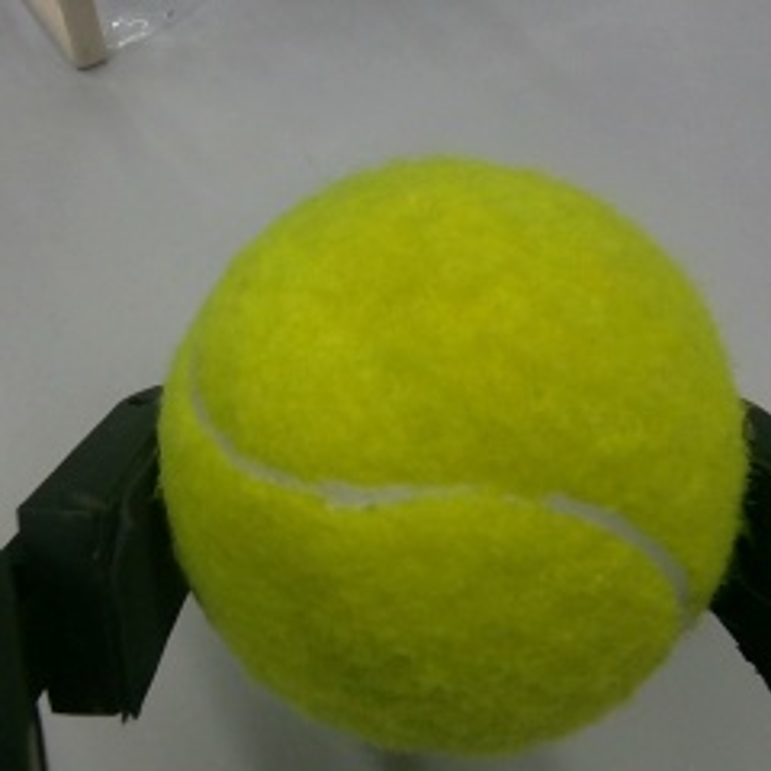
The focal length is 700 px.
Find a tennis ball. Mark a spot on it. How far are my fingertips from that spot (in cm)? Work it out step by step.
Where the fingertips would meet: at (426, 425), depth ~ 11.2 cm
Tennis ball: at (454, 448), depth ~ 5.6 cm
Forward = object depth - fingertip depth = 5.6 - 11.2 = -5.6 cm
Right of the fingertips ~ -0.2 cm
Down from the fingertips ~ -0.2 cm
Straight-line distance = sqrt(forward**2 + right**2 + down**2) = sqrt((-5.6)**2 + (-0.2)**2 + (-0.2)**2) = 5.6 cm
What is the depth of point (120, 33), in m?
0.228
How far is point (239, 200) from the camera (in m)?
0.197
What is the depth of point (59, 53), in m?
0.223
